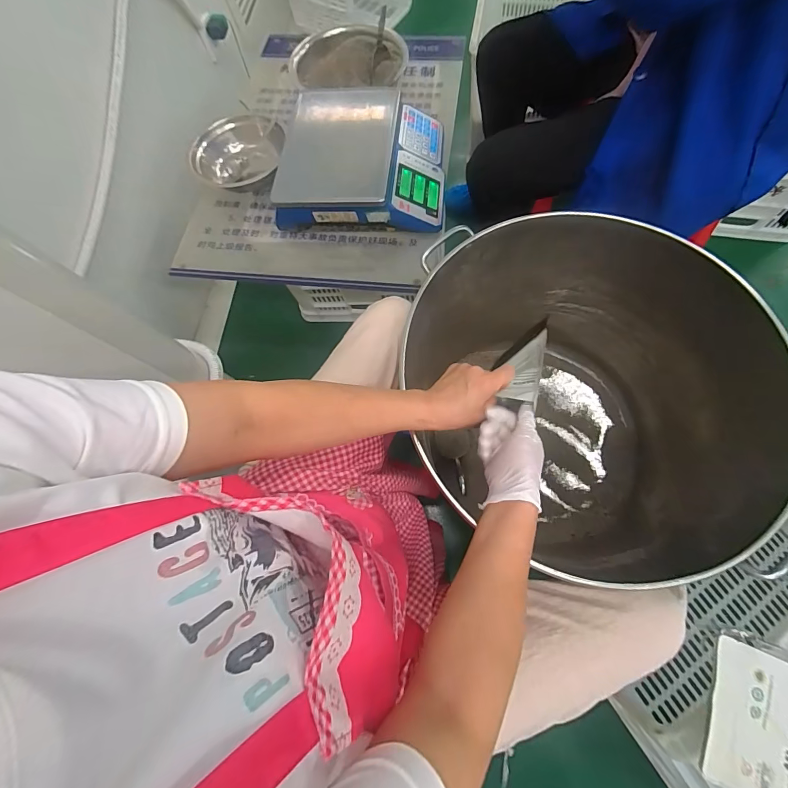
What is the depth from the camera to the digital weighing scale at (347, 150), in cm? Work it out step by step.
Opposite edges: (272, 184), (444, 183)
True size parallel to the image plane ~ 35.5 cm
Apparent size = sqrt((444 - 272)**2 + (184 - 183)**2) = 172 px
Focal length ~ 390 px
Distance from the camera = focal length * true size / apparent size = 390 * 35.5 / 172 = 80.5 cm
